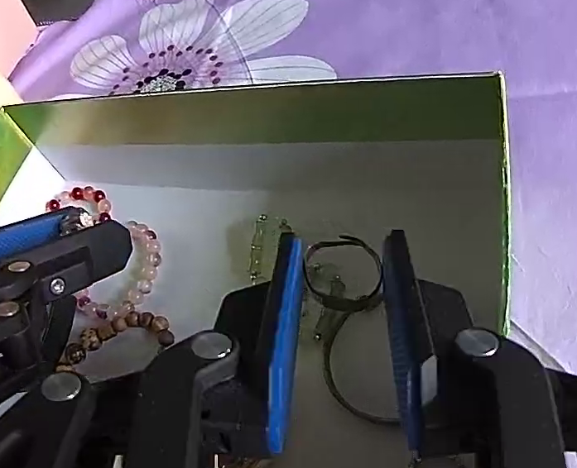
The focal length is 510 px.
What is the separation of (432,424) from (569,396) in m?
0.023

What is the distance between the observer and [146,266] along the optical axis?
0.259m

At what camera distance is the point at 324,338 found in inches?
8.32

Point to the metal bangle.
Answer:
[354,375]

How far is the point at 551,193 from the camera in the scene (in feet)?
0.689

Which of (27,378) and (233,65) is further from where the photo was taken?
(233,65)

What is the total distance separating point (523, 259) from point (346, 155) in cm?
9.0

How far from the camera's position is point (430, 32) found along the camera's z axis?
293mm

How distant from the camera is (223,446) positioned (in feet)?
0.244

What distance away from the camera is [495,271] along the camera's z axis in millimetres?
199

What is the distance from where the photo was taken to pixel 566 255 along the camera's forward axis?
19.4 cm

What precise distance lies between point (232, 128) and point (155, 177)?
0.255 feet

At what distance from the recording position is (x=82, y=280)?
0.508 ft

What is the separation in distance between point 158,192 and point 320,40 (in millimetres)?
147

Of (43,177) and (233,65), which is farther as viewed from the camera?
(233,65)

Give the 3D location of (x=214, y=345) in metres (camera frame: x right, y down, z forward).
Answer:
(-0.012, 0.019, 0.084)

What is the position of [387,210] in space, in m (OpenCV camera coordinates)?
(0.045, -0.010, 0.231)

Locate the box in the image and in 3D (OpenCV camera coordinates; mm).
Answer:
[271,102], at (-7, -53, 203)

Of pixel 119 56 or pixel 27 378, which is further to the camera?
pixel 119 56
